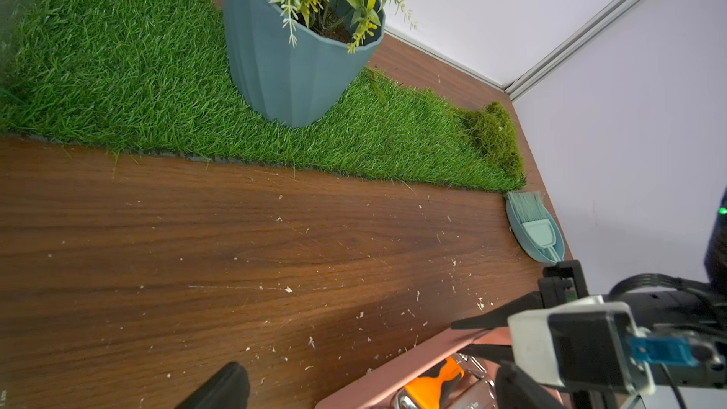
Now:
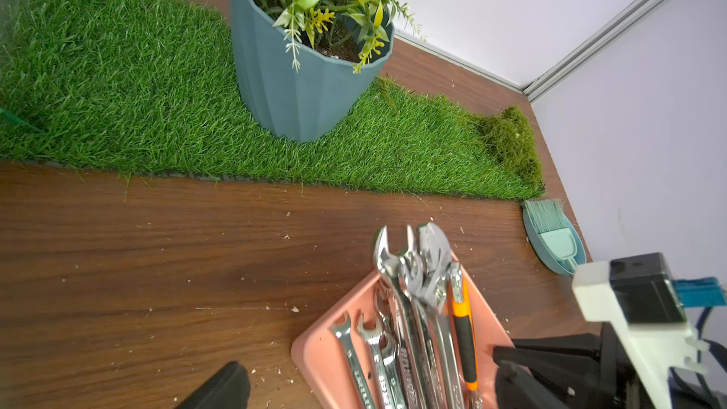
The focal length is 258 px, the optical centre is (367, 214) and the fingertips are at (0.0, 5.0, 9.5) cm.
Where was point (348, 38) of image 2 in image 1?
[340, 24]
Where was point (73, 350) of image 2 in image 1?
[61, 326]
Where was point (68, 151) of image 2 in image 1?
[53, 124]
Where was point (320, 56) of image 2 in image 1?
[315, 35]
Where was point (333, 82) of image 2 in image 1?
[327, 63]
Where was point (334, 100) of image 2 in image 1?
[326, 83]
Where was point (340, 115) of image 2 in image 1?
[331, 102]
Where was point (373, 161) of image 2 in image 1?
[363, 148]
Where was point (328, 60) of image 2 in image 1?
[323, 40]
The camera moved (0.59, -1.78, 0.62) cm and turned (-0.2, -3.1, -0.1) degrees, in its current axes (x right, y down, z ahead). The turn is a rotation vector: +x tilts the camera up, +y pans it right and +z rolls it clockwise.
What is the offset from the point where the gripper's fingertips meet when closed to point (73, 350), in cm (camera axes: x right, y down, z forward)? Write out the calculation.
Match in image 1: (61, 326)
Lens distortion: small
Without the rotation = (61, 326) rotated by (0.2, 3.1, 0.1) degrees = (93, 318)
Parallax in y = 318 - 350 = -32 px
Pixels from centre = 318 - 214 = 104 px
Depth = (focal length * move down - pixels from centre * move ahead) / parallax = (258 * (-1.78) - 104 * 0.62) / (-32) = (-459.24 - 64.48) / (-32) = -523.72 / (-32) = 16.4 cm
Right of the camera: about -18.9 cm
Down from the camera: about 8.1 cm
From the fingertips = (right, down, depth) - fingertips = (-18.9, 8.1, 16.4) - (0.0, 5.0, 9.5) = (-18.9, 3.1, 6.9) cm
Would closing now pinch that exact spot? no
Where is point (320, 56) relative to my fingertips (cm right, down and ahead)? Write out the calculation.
Match in image 1: (315, 35)
Lens distortion: small, but non-square pixels can throw off triangulation
Depth: about 18.2 cm
Right of the camera: about -3.3 cm
Down from the camera: about -10.5 cm
From the fingertips = (right, down, depth) - fingertips = (-3.3, -10.5, 18.2) - (0.0, 5.0, 9.5) = (-3.3, -15.5, 8.7) cm
Would closing now pinch that exact spot? no
